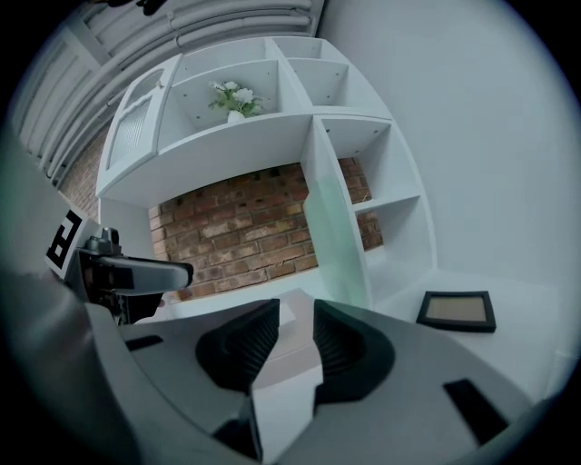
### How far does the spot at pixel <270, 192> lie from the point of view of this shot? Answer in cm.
56.1 centimetres.

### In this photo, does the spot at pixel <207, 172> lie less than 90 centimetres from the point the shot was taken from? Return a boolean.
true

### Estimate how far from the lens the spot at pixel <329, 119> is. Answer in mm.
Roughly 282 millimetres from the viewpoint.

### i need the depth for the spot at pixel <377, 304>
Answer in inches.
It's roughly 11.4 inches from the lens.

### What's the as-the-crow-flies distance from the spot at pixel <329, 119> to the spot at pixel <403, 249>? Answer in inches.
That's roughly 19.1 inches.

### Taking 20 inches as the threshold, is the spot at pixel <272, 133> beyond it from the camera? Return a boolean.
false

